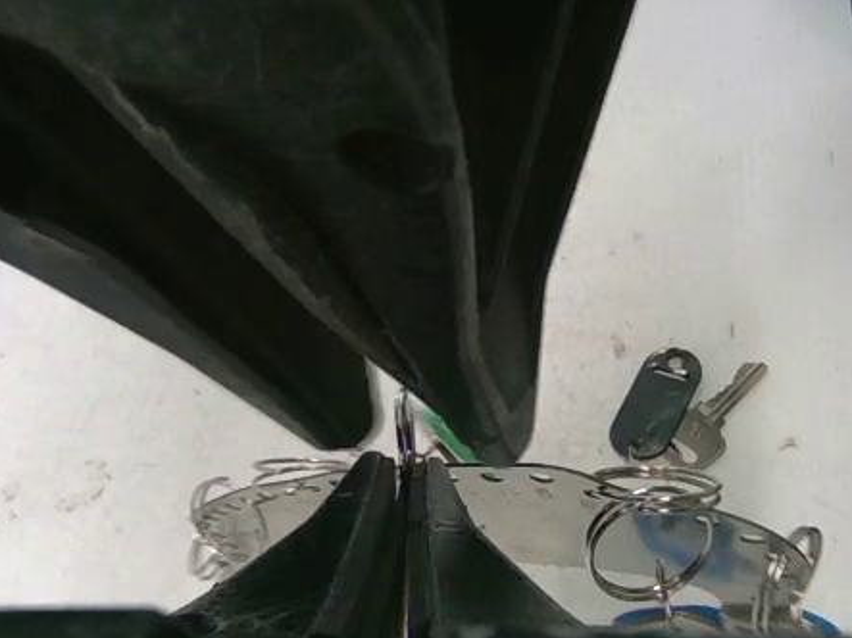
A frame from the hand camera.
The left/right gap between the gripper fingers and the black-tagged key measures 84 millimeters right.
